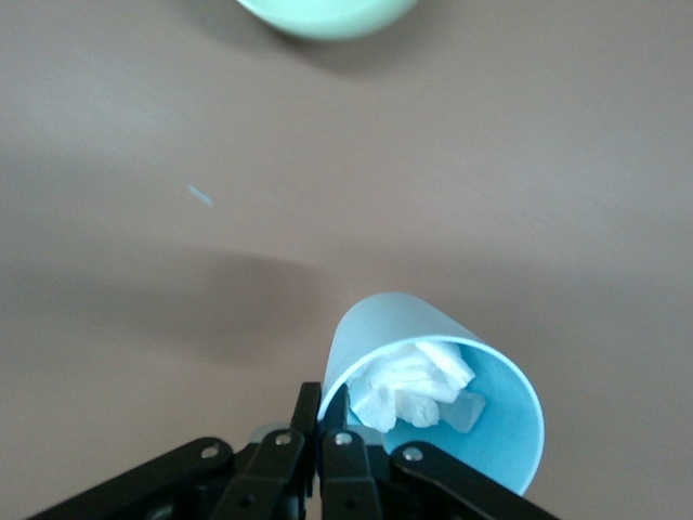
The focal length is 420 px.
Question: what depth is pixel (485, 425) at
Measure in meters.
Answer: 0.173 meters.

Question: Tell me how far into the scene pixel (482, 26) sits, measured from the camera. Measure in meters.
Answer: 0.276 meters.

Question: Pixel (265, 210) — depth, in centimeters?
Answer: 28.4 centimeters.

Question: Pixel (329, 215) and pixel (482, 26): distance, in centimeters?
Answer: 16.1 centimeters.

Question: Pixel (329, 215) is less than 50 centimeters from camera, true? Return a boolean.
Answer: True

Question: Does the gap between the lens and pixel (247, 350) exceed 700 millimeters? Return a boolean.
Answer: False

